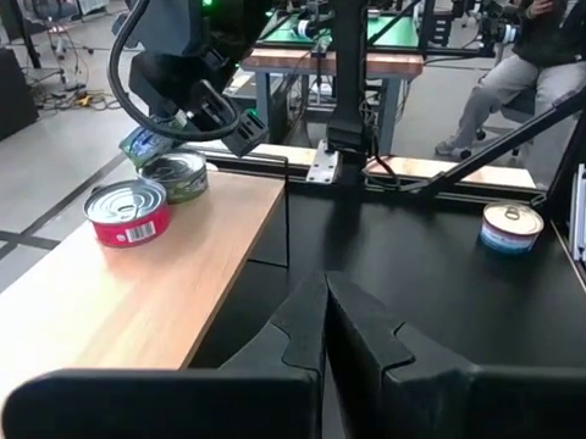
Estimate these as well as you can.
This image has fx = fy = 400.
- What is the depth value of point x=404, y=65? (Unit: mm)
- 1668 millimeters
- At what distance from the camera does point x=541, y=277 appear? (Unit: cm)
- 57.7 centimeters
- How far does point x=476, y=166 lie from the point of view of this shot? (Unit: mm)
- 678 millimeters
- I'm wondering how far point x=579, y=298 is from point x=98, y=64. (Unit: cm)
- 528.4 centimeters
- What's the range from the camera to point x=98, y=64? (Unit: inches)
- 183.0 inches
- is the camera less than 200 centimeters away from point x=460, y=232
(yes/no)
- yes
